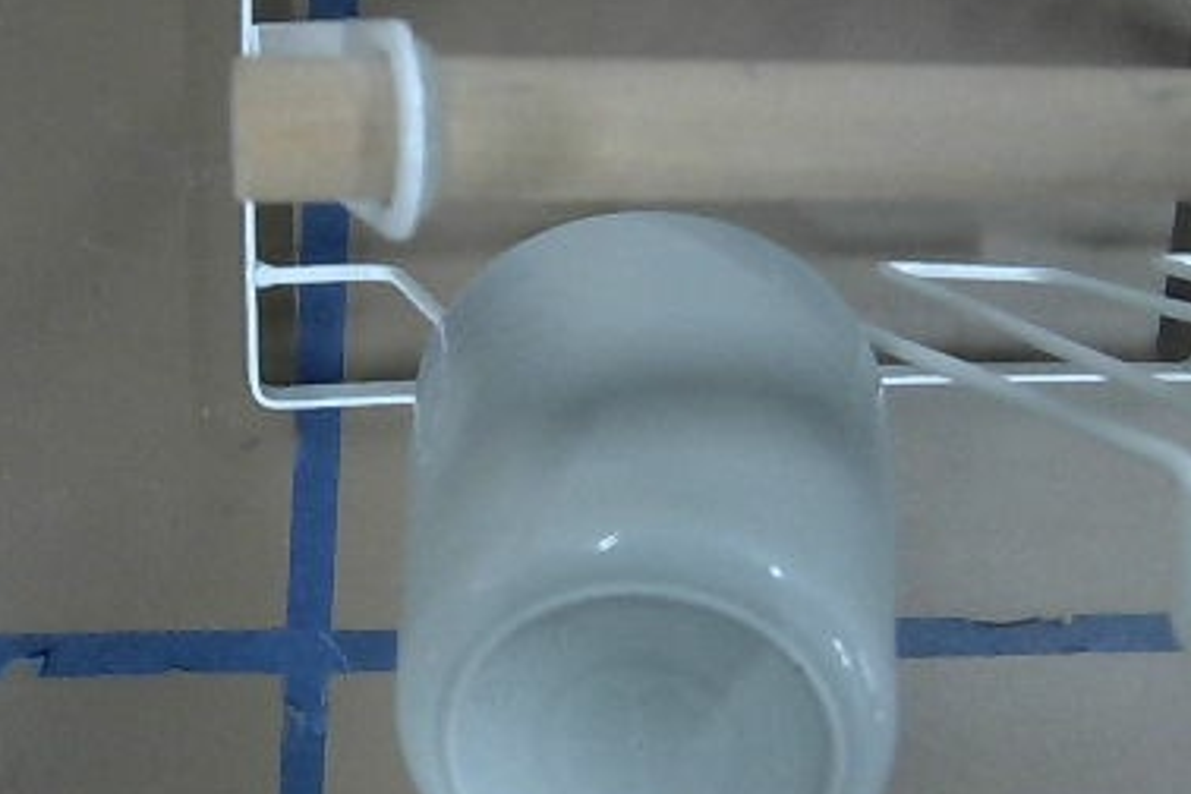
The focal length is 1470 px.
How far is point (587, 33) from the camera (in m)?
0.308
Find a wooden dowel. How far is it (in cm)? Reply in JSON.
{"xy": [537, 130], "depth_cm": 13.0}
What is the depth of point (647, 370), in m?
0.182
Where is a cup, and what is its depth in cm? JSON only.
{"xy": [647, 634], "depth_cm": 16.0}
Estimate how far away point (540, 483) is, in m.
0.170
